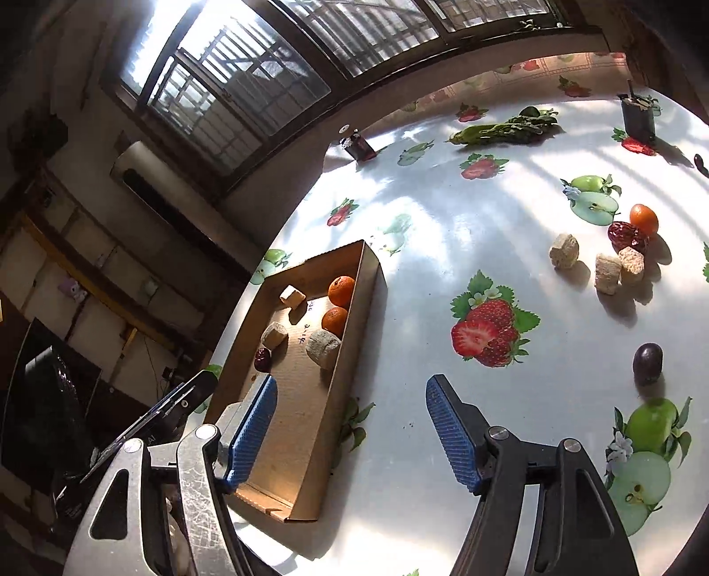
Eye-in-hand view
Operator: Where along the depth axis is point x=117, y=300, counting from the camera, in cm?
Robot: I'd say 140.3 cm.
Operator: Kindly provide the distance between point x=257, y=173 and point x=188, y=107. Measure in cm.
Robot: That's roughly 81.7 cm.
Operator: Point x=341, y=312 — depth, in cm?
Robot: Point x=341, y=312 sits about 28.2 cm away.
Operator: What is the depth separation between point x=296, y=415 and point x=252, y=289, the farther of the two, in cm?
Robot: 21.6 cm more distance.
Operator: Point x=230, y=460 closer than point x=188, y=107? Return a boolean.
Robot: True
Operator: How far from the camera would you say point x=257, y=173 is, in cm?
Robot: Looks like 155.6 cm.
